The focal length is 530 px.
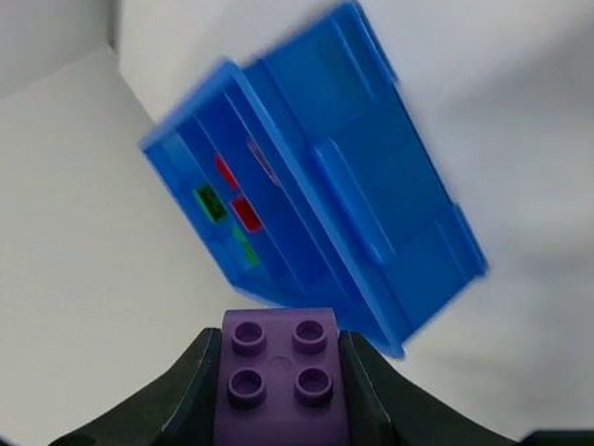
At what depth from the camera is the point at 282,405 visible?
11.9 centimetres

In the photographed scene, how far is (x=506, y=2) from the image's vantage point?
0.223 m

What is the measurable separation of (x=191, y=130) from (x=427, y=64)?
28.1 cm

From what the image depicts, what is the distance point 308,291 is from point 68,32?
0.532 m

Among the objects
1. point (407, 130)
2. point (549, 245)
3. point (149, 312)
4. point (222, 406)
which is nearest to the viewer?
point (222, 406)

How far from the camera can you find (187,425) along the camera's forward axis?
3.25 inches

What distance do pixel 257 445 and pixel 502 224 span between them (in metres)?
0.234

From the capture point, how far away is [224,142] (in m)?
0.437

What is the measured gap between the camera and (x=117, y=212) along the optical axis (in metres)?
0.863

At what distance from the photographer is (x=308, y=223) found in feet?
1.237

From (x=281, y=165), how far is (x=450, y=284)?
13.7 centimetres

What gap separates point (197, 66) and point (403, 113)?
0.304 m

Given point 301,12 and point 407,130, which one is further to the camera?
point 301,12

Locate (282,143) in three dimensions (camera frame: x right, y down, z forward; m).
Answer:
(-0.007, -0.040, 0.274)

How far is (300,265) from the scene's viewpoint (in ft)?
1.527

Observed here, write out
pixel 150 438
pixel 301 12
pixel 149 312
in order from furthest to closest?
1. pixel 149 312
2. pixel 301 12
3. pixel 150 438

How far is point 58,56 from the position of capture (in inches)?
30.75

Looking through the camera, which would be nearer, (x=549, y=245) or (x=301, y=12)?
(x=549, y=245)

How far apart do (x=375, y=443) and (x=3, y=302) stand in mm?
853

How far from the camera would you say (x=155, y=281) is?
874 millimetres

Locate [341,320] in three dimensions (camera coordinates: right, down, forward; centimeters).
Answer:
(3.2, 7.1, 37.9)

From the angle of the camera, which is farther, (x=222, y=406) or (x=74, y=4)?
(x=74, y=4)

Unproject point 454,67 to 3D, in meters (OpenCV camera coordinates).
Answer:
(0.078, -0.077, 0.266)
